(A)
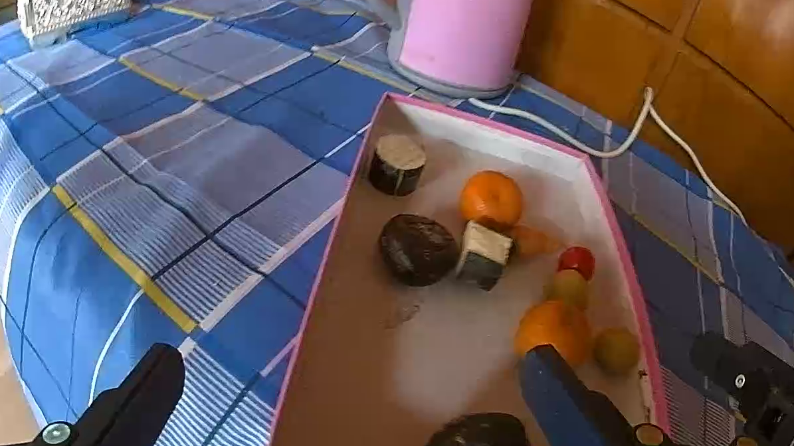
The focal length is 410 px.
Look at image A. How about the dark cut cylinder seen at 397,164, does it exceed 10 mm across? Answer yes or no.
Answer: Yes.
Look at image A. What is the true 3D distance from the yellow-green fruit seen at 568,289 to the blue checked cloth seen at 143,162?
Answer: 289 mm
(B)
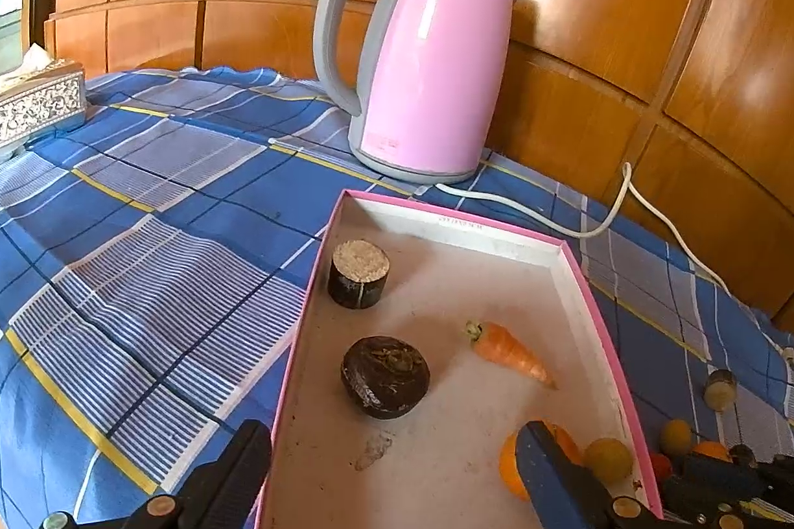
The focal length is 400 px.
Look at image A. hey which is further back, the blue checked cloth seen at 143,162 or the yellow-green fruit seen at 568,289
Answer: The more distant is the blue checked cloth.
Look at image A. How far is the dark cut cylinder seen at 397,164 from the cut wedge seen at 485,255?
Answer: 84 mm or so.
